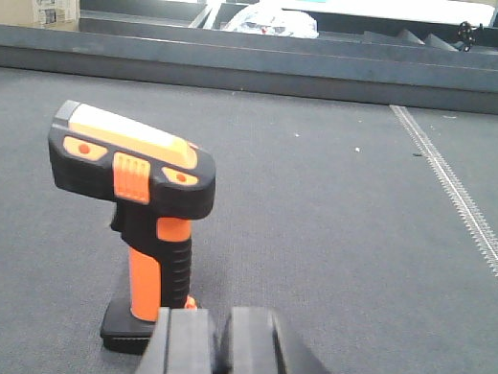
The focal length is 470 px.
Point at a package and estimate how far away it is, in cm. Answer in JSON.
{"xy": [263, 18], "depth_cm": 155.8}
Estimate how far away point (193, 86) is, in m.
0.907
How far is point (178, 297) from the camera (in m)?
0.354
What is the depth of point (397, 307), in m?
0.433
